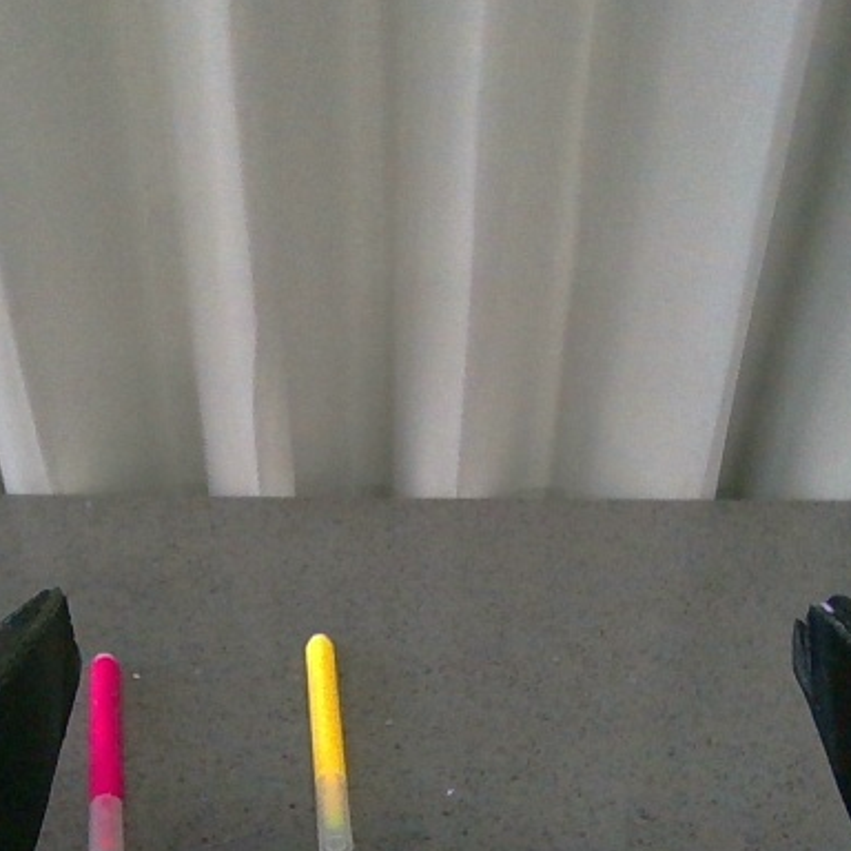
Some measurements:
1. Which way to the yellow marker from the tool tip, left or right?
Left
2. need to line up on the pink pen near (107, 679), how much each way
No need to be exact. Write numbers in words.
Left six inches, then down twelve inches
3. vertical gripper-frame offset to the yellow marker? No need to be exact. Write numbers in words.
Down twelve inches
